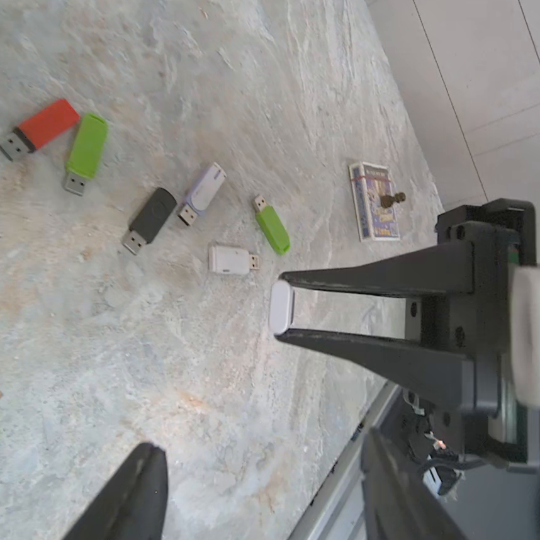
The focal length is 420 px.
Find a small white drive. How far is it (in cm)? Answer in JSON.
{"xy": [226, 258], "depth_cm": 34.0}
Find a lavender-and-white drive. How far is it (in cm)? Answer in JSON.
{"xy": [203, 191], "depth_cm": 33.7}
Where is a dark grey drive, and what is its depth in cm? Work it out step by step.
Pixel: (150, 219)
Endpoints: (127, 250), (169, 192)
Apparent size = sqrt((169 - 127)^2 + (250 - 192)^2) = 72 px
Actual size ≈ 5.0 cm
Distance = focal length * actual size / apparent size = 420 * 5.0 / 72 = 29.2 cm
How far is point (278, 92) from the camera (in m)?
0.438
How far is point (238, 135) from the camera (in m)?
0.386
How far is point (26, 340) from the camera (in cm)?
23.6
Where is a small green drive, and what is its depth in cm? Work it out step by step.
Pixel: (273, 231)
Endpoints: (255, 198), (287, 252)
Apparent size = sqrt((287 - 255)^2 + (252 - 198)^2) = 63 px
Actual size ≈ 5.5 cm
Distance = focal length * actual size / apparent size = 420 * 5.5 / 63 = 36.7 cm
